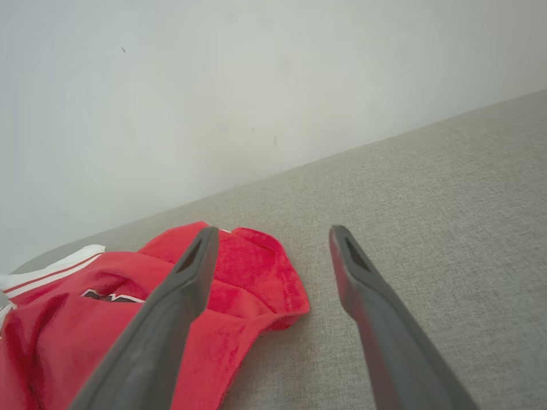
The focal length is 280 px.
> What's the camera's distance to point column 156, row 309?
It's 7.2 cm away.
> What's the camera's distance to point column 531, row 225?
It's 17.2 cm away.
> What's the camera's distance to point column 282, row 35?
It's 42.9 cm away.
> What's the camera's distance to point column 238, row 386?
It's 16.7 cm away.
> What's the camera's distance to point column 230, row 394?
It's 16.5 cm away.
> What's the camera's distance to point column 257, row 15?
It's 41.8 cm away.
